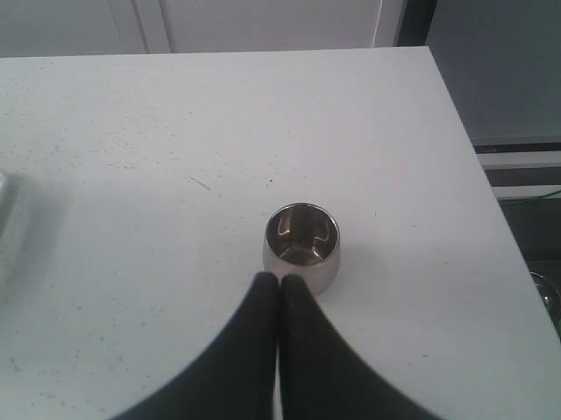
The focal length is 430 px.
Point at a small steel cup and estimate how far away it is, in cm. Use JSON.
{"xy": [302, 236], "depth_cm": 43.2}
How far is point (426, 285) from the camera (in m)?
0.431
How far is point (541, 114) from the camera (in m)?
1.057
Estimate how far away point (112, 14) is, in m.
0.747
